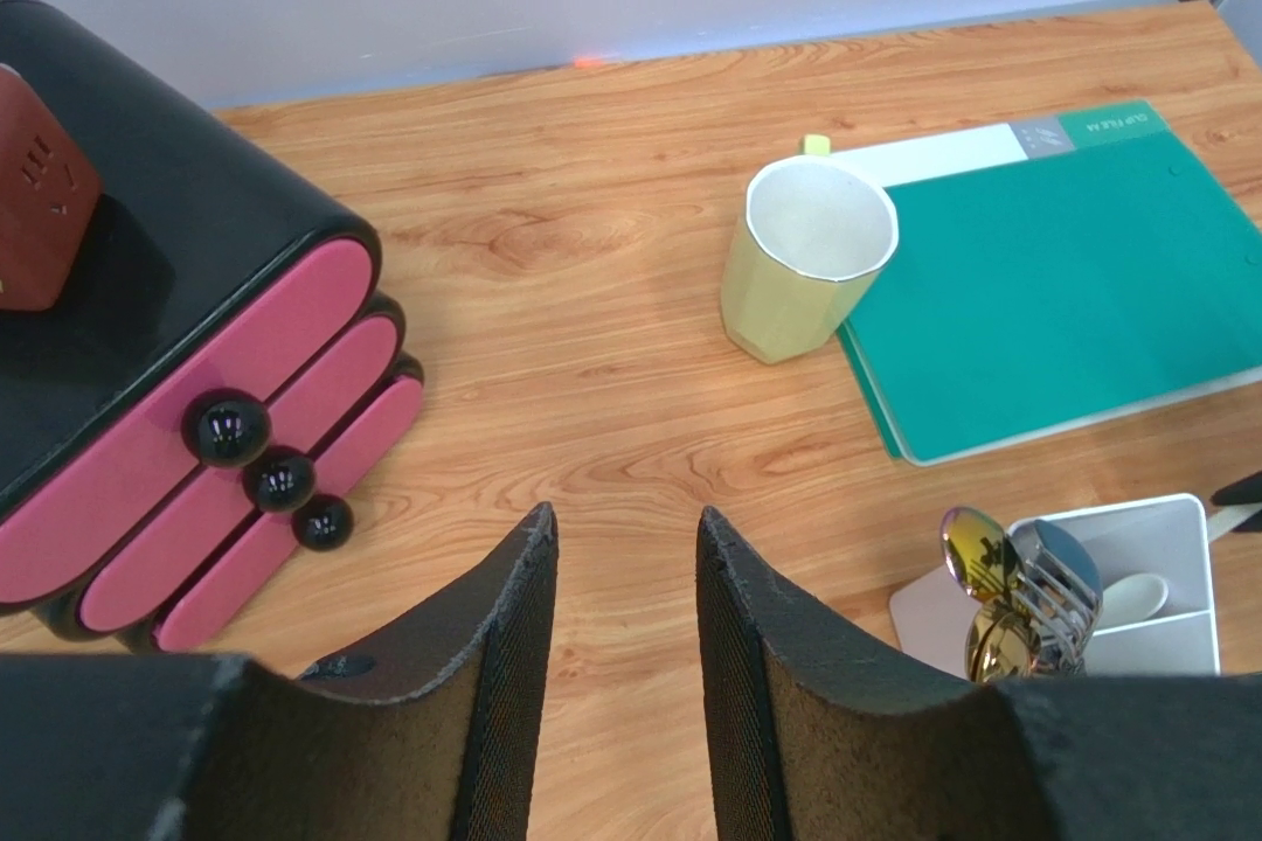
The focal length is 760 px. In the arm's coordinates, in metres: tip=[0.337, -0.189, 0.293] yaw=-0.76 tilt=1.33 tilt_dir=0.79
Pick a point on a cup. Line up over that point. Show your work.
Cup: at (819, 223)
Where the gripper would land: (587, 697)
Offset right in the picture ~ 0.128 m
Offset up in the picture ~ 0.261 m
Picture right, in the arm's axes = (cos(yaw), sin(yaw)) = (cos(-0.76), sin(-0.76)) = (0.725, -0.689)
Picture up, in the arm's axes = (-sin(yaw), cos(yaw)) = (0.689, 0.725)
Move = offset right * picture right + offset up * picture up = 0.128 * (0.725, -0.689) + 0.261 * (0.689, 0.725) = (0.273, 0.101) m
Goal = tip + move = (0.337, -0.189) + (0.273, 0.101) = (0.610, -0.088) m
Distance to move = sqrt(0.273**2 + 0.101**2) = 0.291 m
Lined up before the move (within 0.02 m)? 0.291 >= 0.02, so no
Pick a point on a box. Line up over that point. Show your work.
Box: at (1141, 535)
Where the gripper would land: (587, 697)
Offset right in the picture ~ 0.253 m
Offset up in the picture ~ 0.062 m
Picture right, in the arm's axes = (cos(yaw), sin(yaw)) = (cos(-0.76), sin(-0.76)) = (0.725, -0.689)
Picture up, in the arm's axes = (-sin(yaw), cos(yaw)) = (0.689, 0.725)
Move = offset right * picture right + offset up * picture up = 0.253 * (0.725, -0.689) + 0.062 * (0.689, 0.725) = (0.226, -0.129) m
Goal = tip + move = (0.337, -0.189) + (0.226, -0.129) = (0.563, -0.318) m
Distance to move = sqrt(0.226**2 + (-0.129)**2) = 0.260 m
Lined up before the move (within 0.02 m)? 0.260 >= 0.02, so no
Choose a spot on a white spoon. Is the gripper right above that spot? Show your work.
White spoon: at (1136, 593)
Where the gripper would land: (587, 697)
Offset right in the picture ~ 0.258 m
Offset up in the picture ~ 0.040 m
Picture right, in the arm's axes = (cos(yaw), sin(yaw)) = (cos(-0.76), sin(-0.76)) = (0.725, -0.689)
Picture up, in the arm's axes = (-sin(yaw), cos(yaw)) = (0.689, 0.725)
Move = offset right * picture right + offset up * picture up = 0.258 * (0.725, -0.689) + 0.040 * (0.689, 0.725) = (0.215, -0.149) m
Goal = tip + move = (0.337, -0.189) + (0.215, -0.149) = (0.552, -0.338) m
Distance to move = sqrt(0.215**2 + (-0.149)**2) = 0.262 m
Lined up (within 0.02 m)? 0.262 >= 0.02, so no
